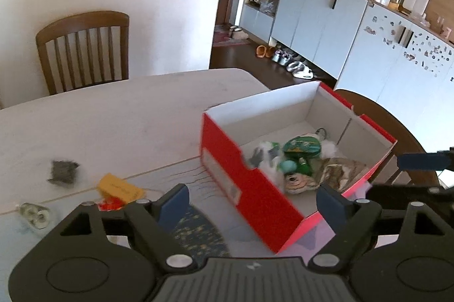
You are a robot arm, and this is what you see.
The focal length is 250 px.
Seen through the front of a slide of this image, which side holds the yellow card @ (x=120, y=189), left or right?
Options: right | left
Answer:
left
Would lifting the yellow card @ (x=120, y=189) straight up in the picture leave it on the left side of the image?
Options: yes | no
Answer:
yes
